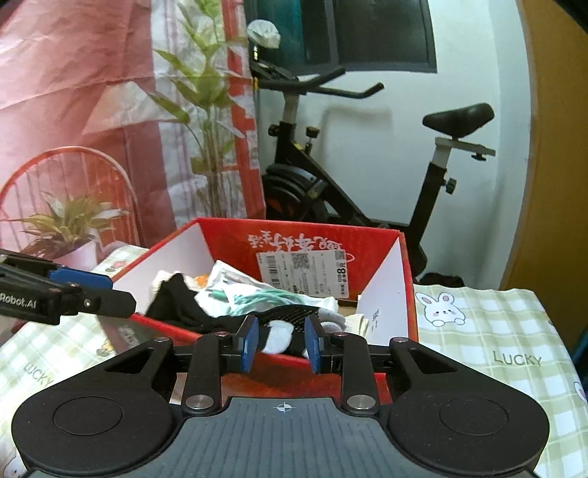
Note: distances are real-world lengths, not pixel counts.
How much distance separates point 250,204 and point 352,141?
0.55 metres

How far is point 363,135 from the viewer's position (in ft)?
3.58

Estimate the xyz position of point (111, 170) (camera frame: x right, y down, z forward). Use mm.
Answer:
(-433, -219, 572)

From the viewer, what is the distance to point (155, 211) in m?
0.72

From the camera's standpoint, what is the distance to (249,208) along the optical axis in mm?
1011

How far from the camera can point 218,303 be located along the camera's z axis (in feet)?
0.94

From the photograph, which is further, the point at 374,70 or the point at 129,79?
the point at 374,70

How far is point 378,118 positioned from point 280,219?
621 mm

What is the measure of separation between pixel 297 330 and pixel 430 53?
128.2 centimetres

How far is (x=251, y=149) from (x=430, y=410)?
3.307 ft

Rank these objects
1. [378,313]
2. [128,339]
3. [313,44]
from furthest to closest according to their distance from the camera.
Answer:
[313,44] > [378,313] > [128,339]

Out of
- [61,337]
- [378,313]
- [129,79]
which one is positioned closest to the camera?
[378,313]

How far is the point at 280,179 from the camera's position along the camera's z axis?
1082mm

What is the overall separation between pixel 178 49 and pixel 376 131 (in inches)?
33.49

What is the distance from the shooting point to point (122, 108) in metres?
0.54

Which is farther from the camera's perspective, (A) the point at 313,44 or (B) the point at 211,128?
(A) the point at 313,44

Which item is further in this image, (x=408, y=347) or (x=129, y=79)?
(x=129, y=79)

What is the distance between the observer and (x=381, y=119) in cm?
101.4

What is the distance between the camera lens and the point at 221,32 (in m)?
0.67

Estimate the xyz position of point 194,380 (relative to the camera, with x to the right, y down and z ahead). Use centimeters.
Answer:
(-2.3, 3.2, 6.5)

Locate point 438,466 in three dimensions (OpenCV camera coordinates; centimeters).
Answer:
(2.9, 3.8, 3.3)

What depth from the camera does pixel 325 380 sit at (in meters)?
0.16

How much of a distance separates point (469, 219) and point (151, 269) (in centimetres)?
116.4
